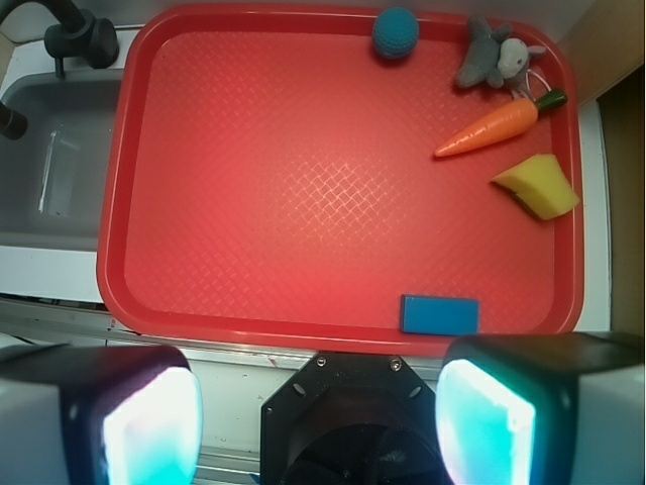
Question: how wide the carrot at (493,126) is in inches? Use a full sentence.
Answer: For the carrot at (493,126), the width is 1.0 inches.

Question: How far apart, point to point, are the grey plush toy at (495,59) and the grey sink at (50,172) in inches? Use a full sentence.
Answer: In the real scene, the grey plush toy at (495,59) and the grey sink at (50,172) are separated by 16.1 inches, point to point.

